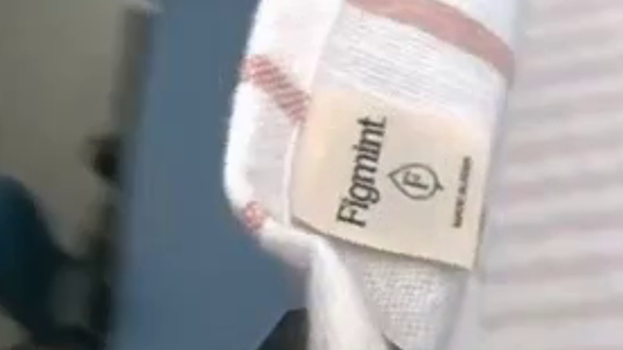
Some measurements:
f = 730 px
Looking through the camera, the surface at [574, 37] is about 60 cm away.
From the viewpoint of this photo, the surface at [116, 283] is 57 cm away.
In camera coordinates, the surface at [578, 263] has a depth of 52 cm.
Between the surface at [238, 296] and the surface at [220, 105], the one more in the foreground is the surface at [238, 296].
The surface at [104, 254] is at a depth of 58 cm.
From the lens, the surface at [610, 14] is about 60 cm away.
